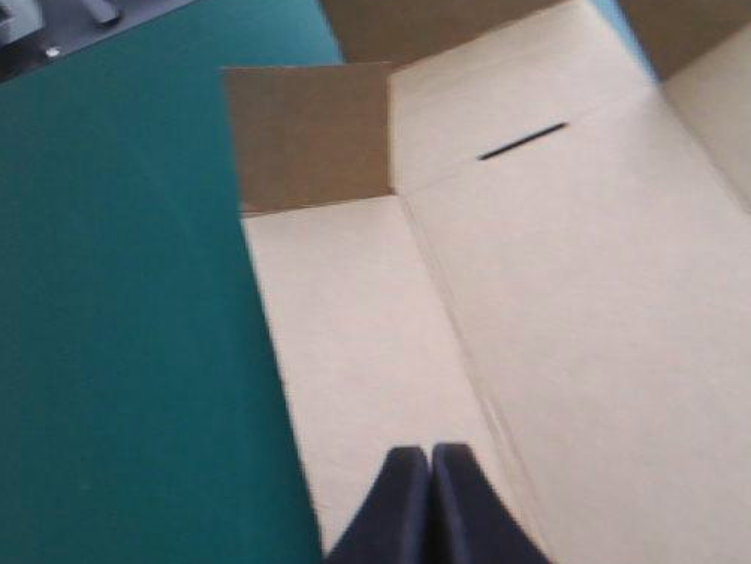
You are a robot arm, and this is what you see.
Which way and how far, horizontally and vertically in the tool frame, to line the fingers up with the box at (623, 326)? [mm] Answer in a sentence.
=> The alignment correction needed for the box at (623, 326) in the gripper frame is 107 millimetres to the right and 78 millimetres down.
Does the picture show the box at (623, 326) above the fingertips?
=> Yes.
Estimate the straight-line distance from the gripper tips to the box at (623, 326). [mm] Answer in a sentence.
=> The straight-line distance between the gripper tips and the box at (623, 326) is 292 millimetres.
